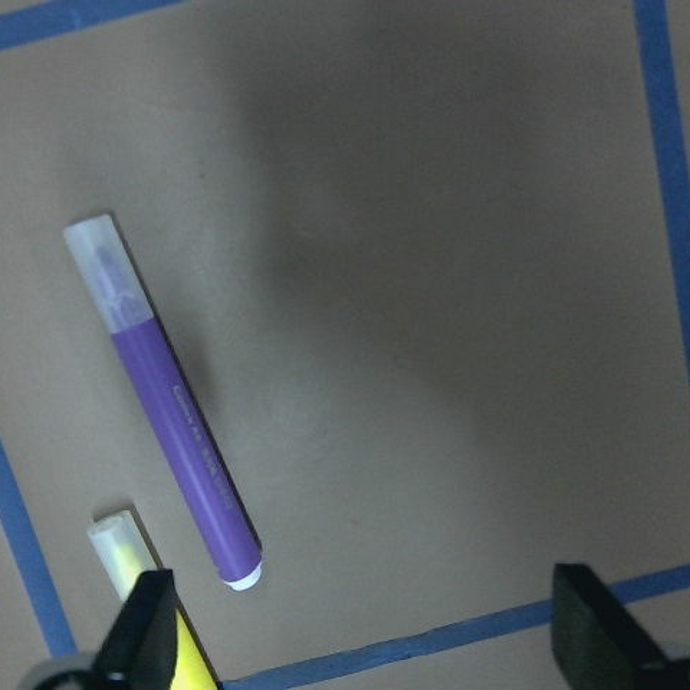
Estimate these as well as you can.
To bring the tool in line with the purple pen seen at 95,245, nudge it left.
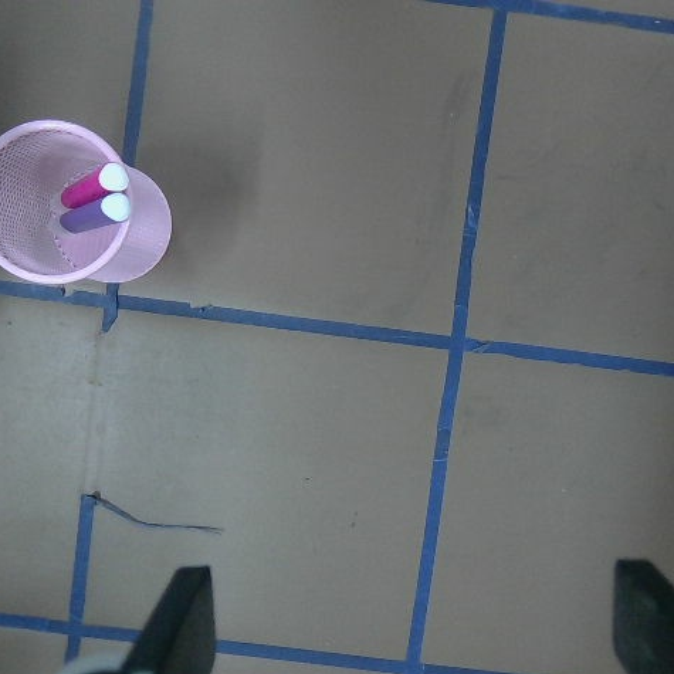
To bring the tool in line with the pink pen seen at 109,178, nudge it left.
